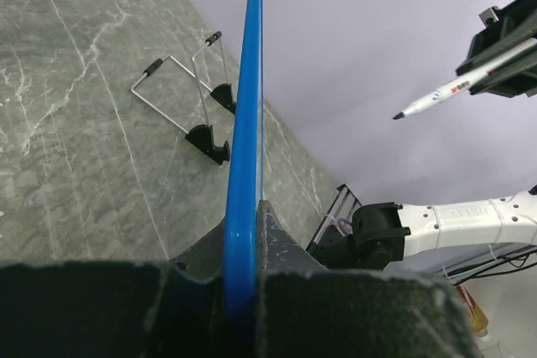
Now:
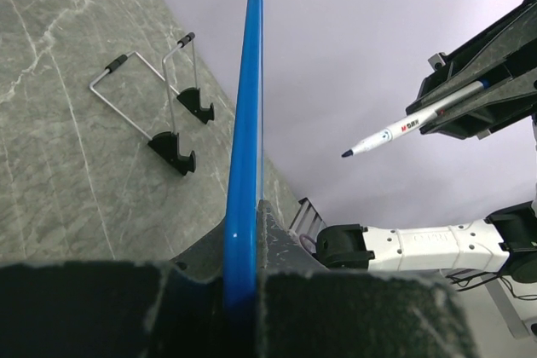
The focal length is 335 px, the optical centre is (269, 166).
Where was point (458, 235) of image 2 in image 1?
[499, 208]
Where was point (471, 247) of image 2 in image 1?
[514, 219]
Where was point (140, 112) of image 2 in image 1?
[176, 109]
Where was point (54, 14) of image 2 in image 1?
[97, 28]
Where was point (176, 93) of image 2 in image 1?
[209, 90]
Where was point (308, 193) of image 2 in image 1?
[346, 180]
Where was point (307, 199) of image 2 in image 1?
[345, 186]
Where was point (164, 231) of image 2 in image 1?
[203, 215]
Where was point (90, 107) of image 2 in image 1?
[132, 107]
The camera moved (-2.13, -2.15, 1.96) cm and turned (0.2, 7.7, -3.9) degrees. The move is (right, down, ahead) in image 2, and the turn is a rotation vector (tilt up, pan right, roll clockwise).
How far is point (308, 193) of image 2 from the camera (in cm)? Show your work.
Same point in image 1: (346, 180)
Lens distortion: small
Without the rotation = (346, 180) rotated by (-0.2, -7.7, 3.9) degrees = (299, 184)
Shift in x = 299 - 308 = -9 px, too small to triangulate
Depth ≈ 81.7 cm
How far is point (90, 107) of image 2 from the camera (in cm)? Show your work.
Same point in image 1: (132, 107)
Lens distortion: small
Without the rotation = (132, 107) rotated by (-0.2, -7.7, 3.9) degrees = (81, 93)
Shift in y = 93 - 107 = -14 px
Pixels from centre = 93 - 166 = -73 px
Depth = (focal length * move down - pixels from centre * move ahead) / shift = (335 * (-2.15) - (-73) * 1.96) / (-14) = (-720.25 - (-143.08)) / (-14) = -577.17 / (-14) = 41.2 cm
